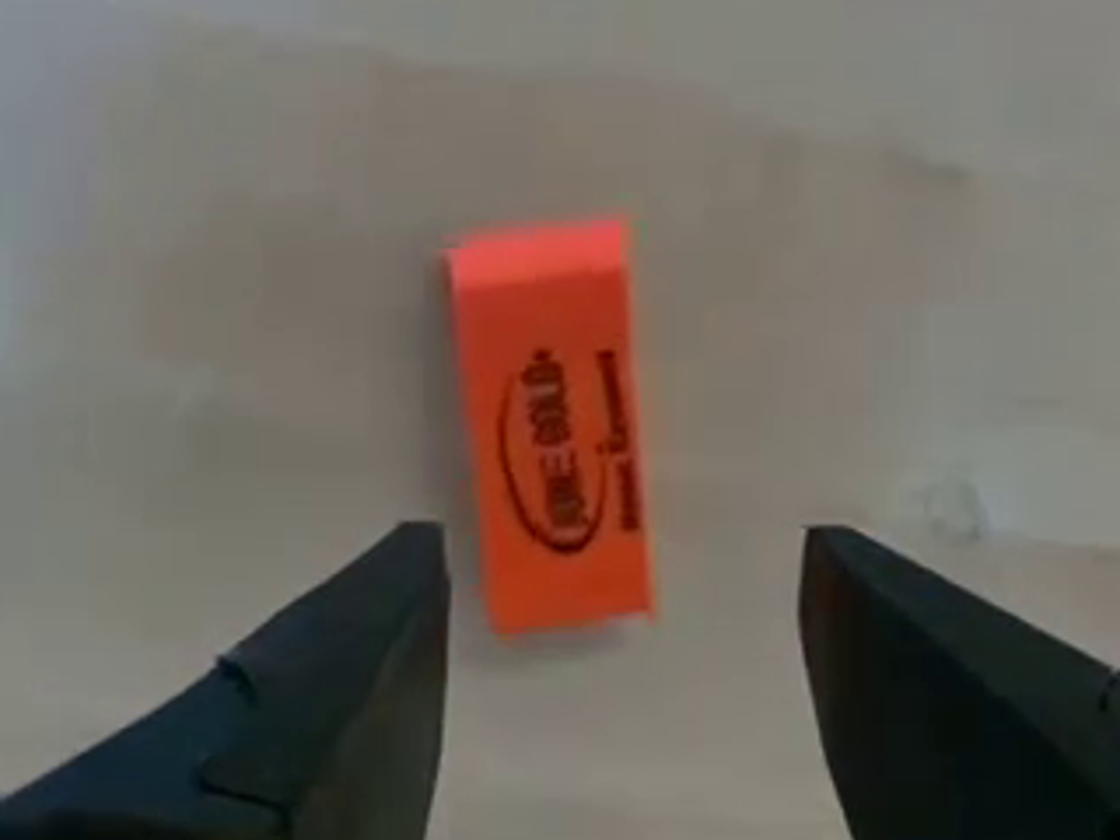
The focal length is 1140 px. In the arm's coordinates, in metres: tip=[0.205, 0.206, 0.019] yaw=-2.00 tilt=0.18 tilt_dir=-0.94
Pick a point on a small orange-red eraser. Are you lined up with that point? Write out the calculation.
Small orange-red eraser: at (551, 428)
Where the gripper would land: (606, 495)
Error right in the image ≈ -0.007 m
Error up in the image ≈ 0.008 m
Image right, in the arm's axes = (cos(yaw), sin(yaw)) = (cos(-2.00), sin(-2.00)) = (-0.416, -0.909)
Image up, in the arm's axes = (-sin(yaw), cos(yaw)) = (0.909, -0.416)
Move = error right · image right + error up · image up = -0.007 · (-0.416, -0.909) + 0.008 · (0.909, -0.416) = (0.010, 0.003) m
Goal = tip + move = (0.205, 0.206) + (0.010, 0.003) = (0.215, 0.209) m
Distance to move = √(0.010² + 0.003²) = 0.010 m
Lined up (within 0.02 m)? 0.010 < 0.02, so yes
